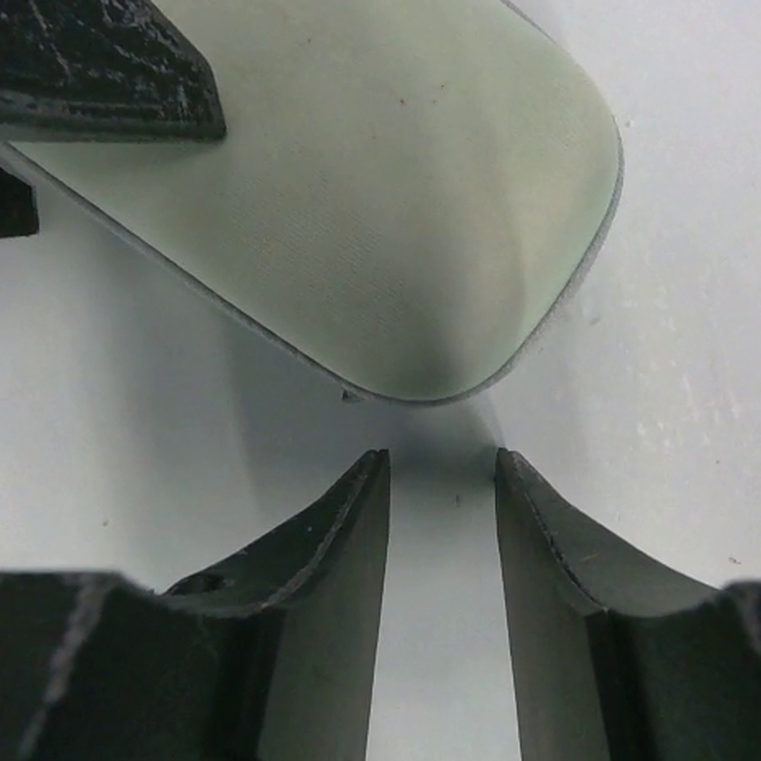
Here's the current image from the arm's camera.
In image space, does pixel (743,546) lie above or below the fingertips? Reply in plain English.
In the photo, pixel (743,546) is below the fingertips.
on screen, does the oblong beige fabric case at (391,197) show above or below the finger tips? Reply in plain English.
In the image, the oblong beige fabric case at (391,197) is above the finger tips.
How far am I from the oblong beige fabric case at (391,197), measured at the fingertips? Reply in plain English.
The separation between the fingertips and the oblong beige fabric case at (391,197) measures 6.1 centimeters.
